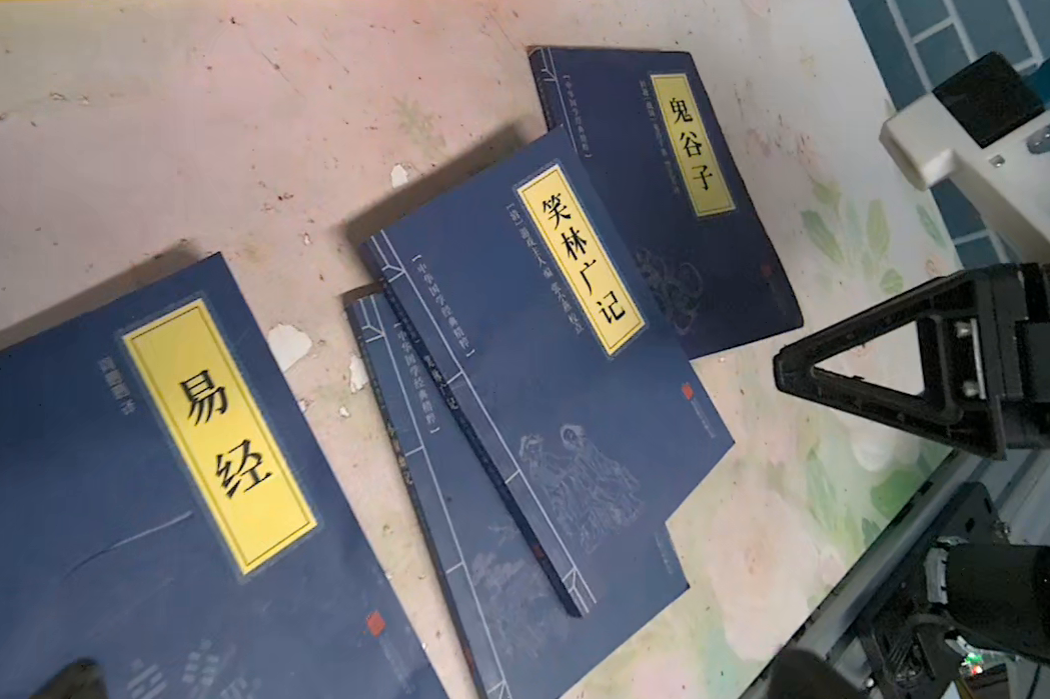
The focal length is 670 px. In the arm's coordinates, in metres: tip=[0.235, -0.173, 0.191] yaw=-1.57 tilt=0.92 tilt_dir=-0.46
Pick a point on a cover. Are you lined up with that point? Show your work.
Cover: at (97, 495)
Spot straight below the gripper: (198, 582)
Gap right in the picture ~ -0.035 m
Gap up in the picture ~ 0.026 m
Picture right, in the arm's axes = (cos(yaw), sin(yaw)) = (cos(-1.57), sin(-1.57)) = (0.001, -1.000)
Picture up, in the arm's axes = (-sin(yaw), cos(yaw)) = (1.000, 0.001)
Move = gap right * picture right + gap up * picture up = -0.035 * (0.001, -1.000) + 0.026 * (1.000, 0.001) = (0.026, 0.035) m
Target = tip + move = (0.235, -0.173) + (0.026, 0.035) = (0.261, -0.138) m
Distance to move = sqrt(0.026**2 + 0.035**2) = 0.044 m
Lined up (within 0.02 m)? 0.044 >= 0.02, so no
